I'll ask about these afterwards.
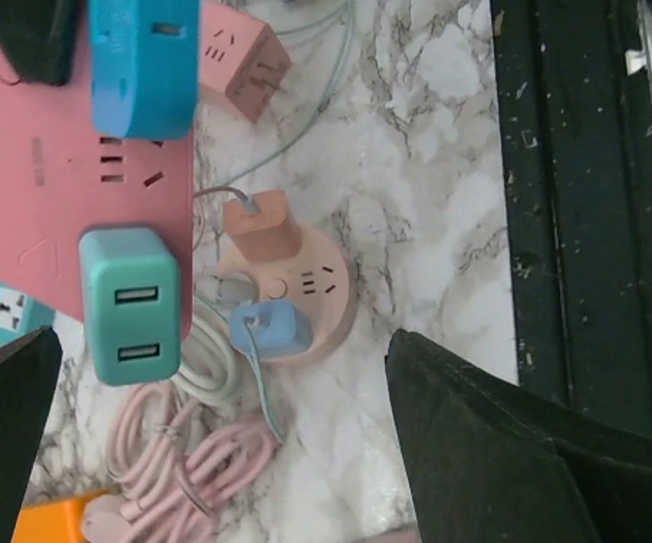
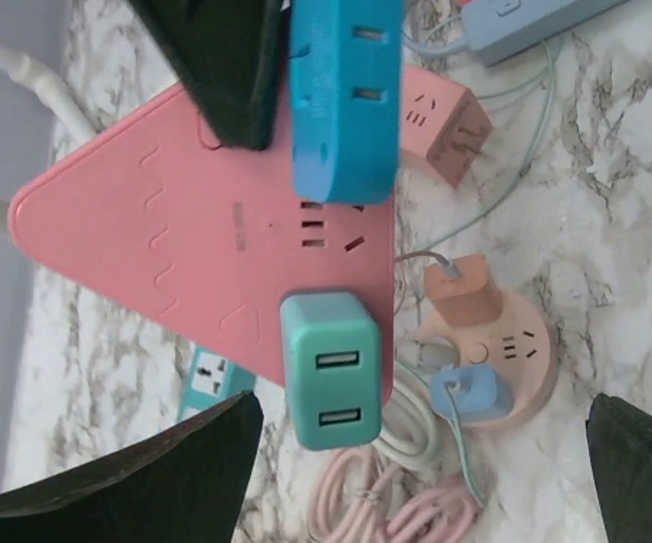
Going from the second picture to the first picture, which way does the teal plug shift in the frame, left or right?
left
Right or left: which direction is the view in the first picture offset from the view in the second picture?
right
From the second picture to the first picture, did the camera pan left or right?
right
